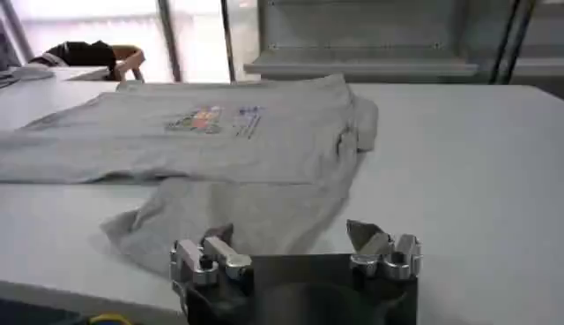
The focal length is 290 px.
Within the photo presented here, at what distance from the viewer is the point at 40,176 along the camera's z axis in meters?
0.345

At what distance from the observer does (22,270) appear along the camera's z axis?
22.6 centimetres

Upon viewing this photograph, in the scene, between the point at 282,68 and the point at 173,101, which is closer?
the point at 173,101

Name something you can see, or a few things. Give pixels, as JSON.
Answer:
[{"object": "trailing sleeve", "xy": [237, 221]}]

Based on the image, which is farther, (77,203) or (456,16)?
(456,16)

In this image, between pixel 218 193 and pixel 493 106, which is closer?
pixel 218 193

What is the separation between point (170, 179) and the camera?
1.031 ft

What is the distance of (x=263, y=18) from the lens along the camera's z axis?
147.2 centimetres

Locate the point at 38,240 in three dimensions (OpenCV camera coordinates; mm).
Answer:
(-218, 64, 254)

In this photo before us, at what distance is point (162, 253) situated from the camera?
0.762 ft

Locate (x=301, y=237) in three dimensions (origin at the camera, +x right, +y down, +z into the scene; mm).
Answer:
(14, 58, 246)

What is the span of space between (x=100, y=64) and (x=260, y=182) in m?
1.939

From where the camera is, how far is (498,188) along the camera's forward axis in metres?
0.297

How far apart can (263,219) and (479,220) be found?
0.632ft

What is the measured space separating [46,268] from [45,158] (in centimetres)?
22.5

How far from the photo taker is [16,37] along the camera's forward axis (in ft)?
6.775

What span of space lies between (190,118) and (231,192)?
0.250 m

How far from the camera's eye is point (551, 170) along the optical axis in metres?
0.324
